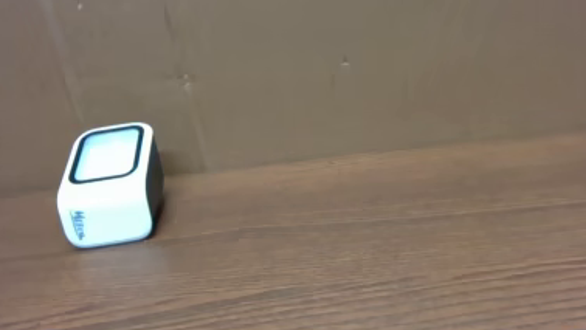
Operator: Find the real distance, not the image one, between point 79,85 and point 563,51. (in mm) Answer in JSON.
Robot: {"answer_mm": 587}
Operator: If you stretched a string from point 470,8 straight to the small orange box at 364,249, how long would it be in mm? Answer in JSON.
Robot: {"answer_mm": null}
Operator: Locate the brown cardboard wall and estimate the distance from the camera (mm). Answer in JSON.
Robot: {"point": [437, 8], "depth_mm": 572}
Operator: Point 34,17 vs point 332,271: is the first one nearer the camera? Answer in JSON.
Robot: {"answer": false}
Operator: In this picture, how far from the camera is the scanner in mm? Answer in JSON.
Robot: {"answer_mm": 507}
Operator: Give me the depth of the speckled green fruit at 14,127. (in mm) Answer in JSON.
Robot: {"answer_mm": null}
